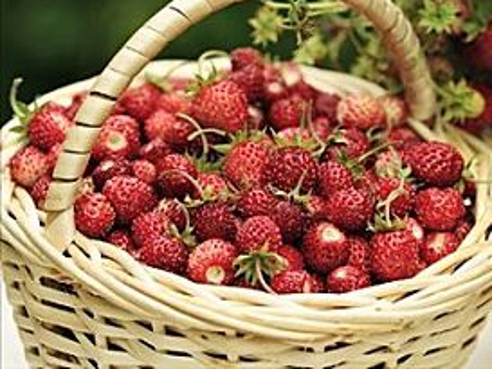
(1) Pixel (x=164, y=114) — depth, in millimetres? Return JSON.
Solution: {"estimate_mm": 808}
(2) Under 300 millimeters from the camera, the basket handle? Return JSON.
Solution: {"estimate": false}
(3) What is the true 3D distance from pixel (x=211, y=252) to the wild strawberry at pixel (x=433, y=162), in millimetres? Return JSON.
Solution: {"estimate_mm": 78}
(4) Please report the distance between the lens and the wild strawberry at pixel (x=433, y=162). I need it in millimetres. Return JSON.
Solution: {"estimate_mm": 788}
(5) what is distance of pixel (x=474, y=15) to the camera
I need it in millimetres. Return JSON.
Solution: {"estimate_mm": 820}
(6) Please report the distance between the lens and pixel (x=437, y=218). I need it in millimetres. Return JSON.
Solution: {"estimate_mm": 776}
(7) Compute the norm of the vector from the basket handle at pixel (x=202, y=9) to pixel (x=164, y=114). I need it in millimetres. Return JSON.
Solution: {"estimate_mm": 69}
